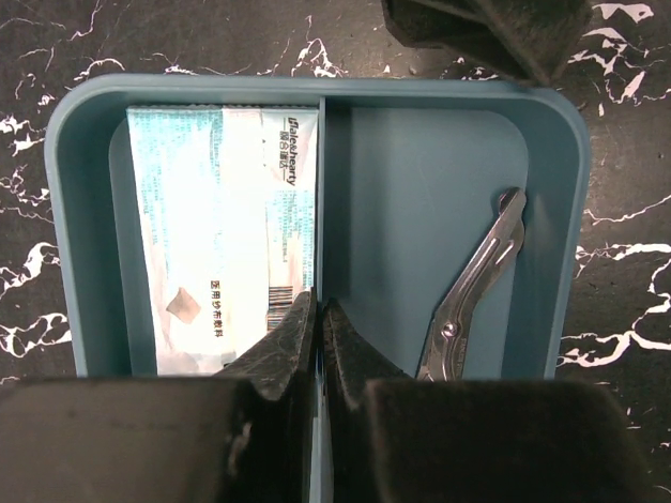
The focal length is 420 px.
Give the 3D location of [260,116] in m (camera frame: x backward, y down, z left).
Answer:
(-0.128, -0.041, 0.023)

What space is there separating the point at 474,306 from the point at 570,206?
0.162ft

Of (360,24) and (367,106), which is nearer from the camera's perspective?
(367,106)

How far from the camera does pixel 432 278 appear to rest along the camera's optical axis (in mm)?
156

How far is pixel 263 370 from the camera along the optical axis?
83 mm

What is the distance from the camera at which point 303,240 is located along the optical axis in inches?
5.46

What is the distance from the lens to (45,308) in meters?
0.316

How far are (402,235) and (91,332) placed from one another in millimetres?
112

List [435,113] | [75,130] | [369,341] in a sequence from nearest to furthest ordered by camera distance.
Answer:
1. [75,130]
2. [435,113]
3. [369,341]

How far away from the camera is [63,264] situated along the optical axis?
127 mm

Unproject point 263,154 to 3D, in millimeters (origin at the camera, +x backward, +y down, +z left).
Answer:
(-131, -30, 22)

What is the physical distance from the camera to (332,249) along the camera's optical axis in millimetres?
153

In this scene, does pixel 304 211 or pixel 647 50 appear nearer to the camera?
pixel 304 211

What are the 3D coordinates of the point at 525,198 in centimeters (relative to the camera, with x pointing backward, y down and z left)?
(-14.4, -1.8, -6.5)

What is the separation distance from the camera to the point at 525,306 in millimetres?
149

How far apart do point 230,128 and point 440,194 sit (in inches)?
2.91

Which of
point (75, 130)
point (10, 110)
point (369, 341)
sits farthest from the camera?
point (10, 110)

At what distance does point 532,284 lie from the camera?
14.5cm

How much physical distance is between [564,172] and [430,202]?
4.2 centimetres

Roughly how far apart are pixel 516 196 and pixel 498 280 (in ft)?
0.106

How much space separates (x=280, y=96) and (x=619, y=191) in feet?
0.608

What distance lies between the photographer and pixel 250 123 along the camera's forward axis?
12.8 centimetres

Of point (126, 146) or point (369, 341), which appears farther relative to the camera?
point (369, 341)
